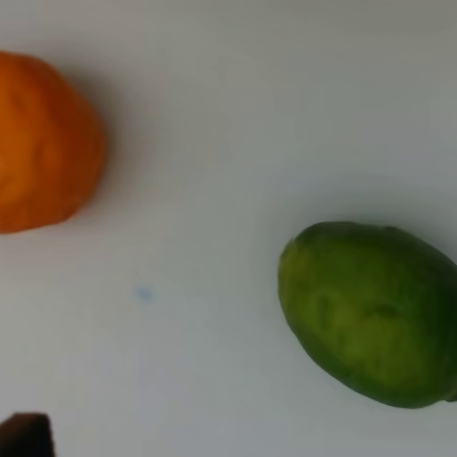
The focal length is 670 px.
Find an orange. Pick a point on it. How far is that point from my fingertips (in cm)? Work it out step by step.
Where the fingertips would meet: pixel (312, 442), depth ≈ 12.0 cm
Orange: pixel (17, 138), depth ≈ 24.0 cm
Forward = object depth - fingertip depth = 24.0 - 12.0 = 12.0 cm
Right of the fingertips ≈ -10.1 cm
Down from the fingertips ≈ -7.8 cm
Distance = sqrt(forward^2 + right^2 + down^2) = sqrt(12.0^2 + (-10.1)^2 + (-7.8)^2) = 17.5 cm
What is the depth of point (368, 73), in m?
0.292
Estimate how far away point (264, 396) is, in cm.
29.4
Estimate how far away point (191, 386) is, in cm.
29.4
